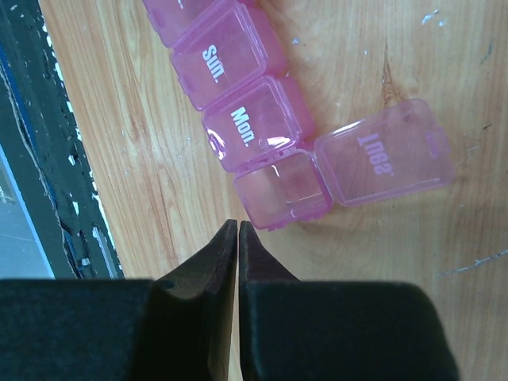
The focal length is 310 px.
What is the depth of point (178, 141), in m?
0.172
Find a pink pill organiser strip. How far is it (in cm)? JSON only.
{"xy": [228, 59], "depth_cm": 11.5}
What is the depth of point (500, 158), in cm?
10.3
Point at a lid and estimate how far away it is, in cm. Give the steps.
Location: (392, 154)
Edges: (325, 182), (445, 135)
Size in pixels = √((445 − 325)² + (182 − 135)²) = 129 px
Real size ≈ 4.4 cm
Distance from the camera = focal length × real size / size in pixels = 310 × 4.4 / 129 = 10.6 cm
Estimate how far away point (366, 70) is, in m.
0.114
